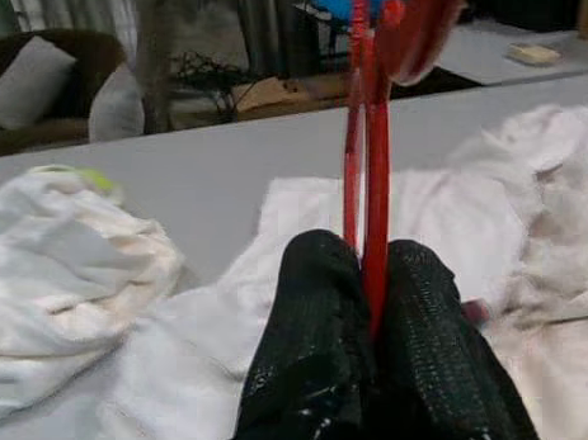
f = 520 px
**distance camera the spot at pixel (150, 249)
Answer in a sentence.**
Along the camera's viewing axis, the spot at pixel (150, 249) is 14.5in out.

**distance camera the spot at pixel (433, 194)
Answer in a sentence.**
Along the camera's viewing axis, the spot at pixel (433, 194) is 14.7in out.

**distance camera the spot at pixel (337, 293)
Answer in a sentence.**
Along the camera's viewing axis, the spot at pixel (337, 293) is 2.8in out.

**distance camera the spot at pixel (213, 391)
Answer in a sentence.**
Along the camera's viewing axis, the spot at pixel (213, 391) is 9.0in out.

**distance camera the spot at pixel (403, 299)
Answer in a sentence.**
Along the camera's viewing axis, the spot at pixel (403, 299) is 2.9in out.

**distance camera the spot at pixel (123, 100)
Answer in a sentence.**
Along the camera's viewing axis, the spot at pixel (123, 100) is 50.9in out.

